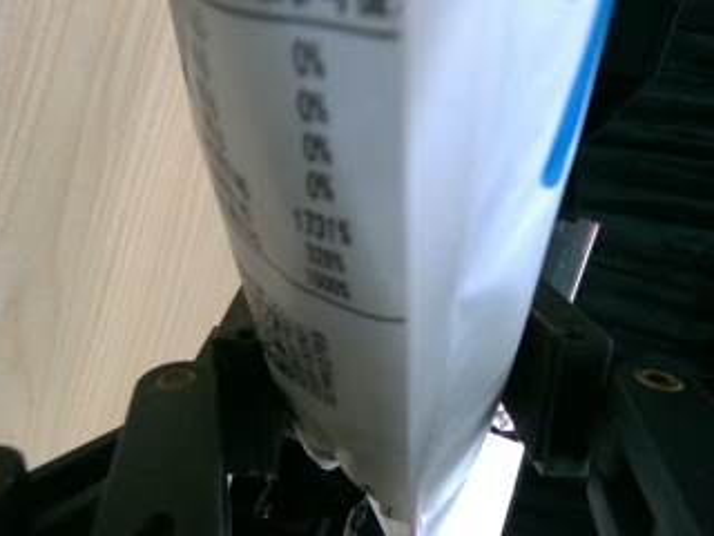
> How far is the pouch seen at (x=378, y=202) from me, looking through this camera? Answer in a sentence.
The depth is 4.7 cm.
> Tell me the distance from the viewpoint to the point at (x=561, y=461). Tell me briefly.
Estimated at 8.0 cm.
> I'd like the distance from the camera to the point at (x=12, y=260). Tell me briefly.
17.6 cm, roughly.
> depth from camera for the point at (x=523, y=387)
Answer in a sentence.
It's 8.4 cm away.
